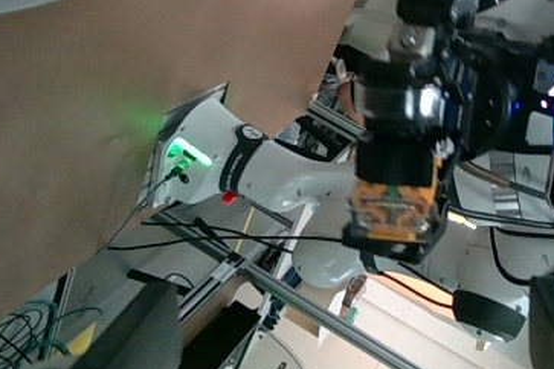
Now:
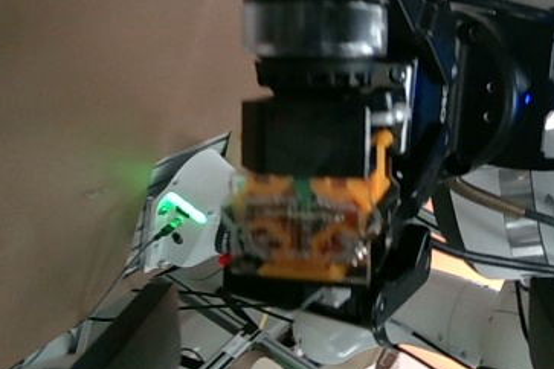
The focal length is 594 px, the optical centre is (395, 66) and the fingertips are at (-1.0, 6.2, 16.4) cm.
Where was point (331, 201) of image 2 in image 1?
[410, 198]
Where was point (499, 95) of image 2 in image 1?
[498, 107]
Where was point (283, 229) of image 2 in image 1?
[381, 212]
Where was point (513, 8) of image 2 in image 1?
[510, 45]
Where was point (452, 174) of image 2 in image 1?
[464, 160]
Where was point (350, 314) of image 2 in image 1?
[403, 257]
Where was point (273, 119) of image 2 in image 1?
[381, 155]
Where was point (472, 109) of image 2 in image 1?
[478, 115]
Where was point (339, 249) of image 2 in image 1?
[413, 224]
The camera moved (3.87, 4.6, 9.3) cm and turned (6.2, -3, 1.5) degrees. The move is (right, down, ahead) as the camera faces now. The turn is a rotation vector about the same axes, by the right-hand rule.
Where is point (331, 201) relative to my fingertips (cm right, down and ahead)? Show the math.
Match in image 1: (410, 198)
Lens distortion: small
With the camera's turn undone = (410, 198) rotated by (-6.2, 3, -1.5) degrees = (447, 267)
Parallax in x = 447 - 331 = 116 px
Pixels from centre = 447 - 395 = 52 px
Depth = (focal length * move right - pixels from centre * move ahead) / parallax = (594 * 3.87 - 52 * 9.3) / 116 = (2298.78 - 483.6) / 116 = 1815.18 / 116 = 15.6 cm
Right of the camera = (x - centre x) * depth / focal length = (331 - 395) * 15.6 / 594 = -1.7 cm
Down from the camera = (y - centre y) * depth / focal length = (201 - 66) * 15.6 / 594 = 3.5 cm
From the fingertips = (right, down, depth) - fingertips = (-1.7, 3.5, 15.6) - (-1.0, 6.2, 16.4) = (-0.7, -2.7, -0.8) cm
Between the fingers? no
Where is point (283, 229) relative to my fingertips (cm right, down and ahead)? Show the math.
Match in image 1: (381, 212)
Lens distortion: small
With the camera's turn undone = (381, 212) rotated by (-6.2, 3, -1.5) degrees = (417, 282)
Parallax in x = 417 - 283 = 134 px
Pixels from centre = 417 - 395 = 22 px
Depth = (focal length * move right - pixels from centre * move ahead) / parallax = (594 * 3.87 - 22 * 9.3) / 134 = (2298.78 - 204.6) / 134 = 2094.18 / 134 = 15.6 cm
Right of the camera = (x - centre x) * depth / focal length = (283 - 395) * 15.6 / 594 = -2.9 cm
Down from the camera = (y - centre y) * depth / focal length = (229 - 66) * 15.6 / 594 = 4.3 cm
From the fingertips = (right, down, depth) - fingertips = (-2.9, 4.3, 15.6) - (-1.0, 6.2, 16.4) = (-1.9, -1.9, -0.8) cm
Between the fingers? no
